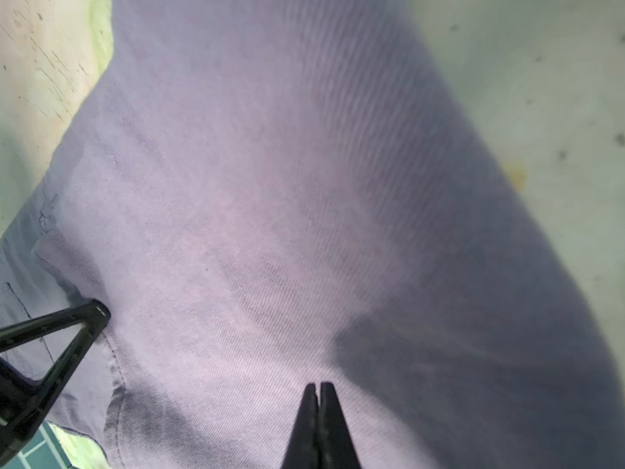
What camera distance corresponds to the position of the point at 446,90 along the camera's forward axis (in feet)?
0.242

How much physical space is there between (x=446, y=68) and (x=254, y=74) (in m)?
0.058

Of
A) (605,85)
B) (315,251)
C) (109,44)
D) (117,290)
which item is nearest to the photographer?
(605,85)

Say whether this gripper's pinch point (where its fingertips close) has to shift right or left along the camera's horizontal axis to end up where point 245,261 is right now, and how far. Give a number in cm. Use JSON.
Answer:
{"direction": "left", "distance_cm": 2.7}

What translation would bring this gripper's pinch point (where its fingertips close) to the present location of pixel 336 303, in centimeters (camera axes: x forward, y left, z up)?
(1.0, -0.9, 2.8)

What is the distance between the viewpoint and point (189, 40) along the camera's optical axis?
95 millimetres

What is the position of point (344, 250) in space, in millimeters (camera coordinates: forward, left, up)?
(95, -12, -6)

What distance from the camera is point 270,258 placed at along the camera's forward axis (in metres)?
0.105

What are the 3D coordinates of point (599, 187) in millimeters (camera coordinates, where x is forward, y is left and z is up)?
(64, -70, 11)

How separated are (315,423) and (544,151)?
0.297ft

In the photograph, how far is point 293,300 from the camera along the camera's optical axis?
0.353ft

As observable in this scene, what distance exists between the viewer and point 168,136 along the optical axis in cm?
11.0

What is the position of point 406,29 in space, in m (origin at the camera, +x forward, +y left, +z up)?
(0.074, -0.026, 0.053)

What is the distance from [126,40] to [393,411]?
18.0cm

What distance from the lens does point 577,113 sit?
6.3cm

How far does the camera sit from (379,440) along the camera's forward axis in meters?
0.106

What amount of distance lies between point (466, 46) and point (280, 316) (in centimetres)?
10.4

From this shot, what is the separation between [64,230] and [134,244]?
0.091 metres

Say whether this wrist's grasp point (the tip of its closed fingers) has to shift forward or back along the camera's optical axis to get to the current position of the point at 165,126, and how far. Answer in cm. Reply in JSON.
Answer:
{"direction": "forward", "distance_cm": 1.8}

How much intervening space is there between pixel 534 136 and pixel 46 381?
0.815ft

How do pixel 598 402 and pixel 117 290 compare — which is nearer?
pixel 598 402

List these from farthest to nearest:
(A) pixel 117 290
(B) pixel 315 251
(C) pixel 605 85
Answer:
(A) pixel 117 290
(B) pixel 315 251
(C) pixel 605 85

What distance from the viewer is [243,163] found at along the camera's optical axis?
0.097 m

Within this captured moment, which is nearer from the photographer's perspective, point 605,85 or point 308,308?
point 605,85

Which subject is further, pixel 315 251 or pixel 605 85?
pixel 315 251

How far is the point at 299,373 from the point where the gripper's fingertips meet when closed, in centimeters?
2.5

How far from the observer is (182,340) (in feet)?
0.443
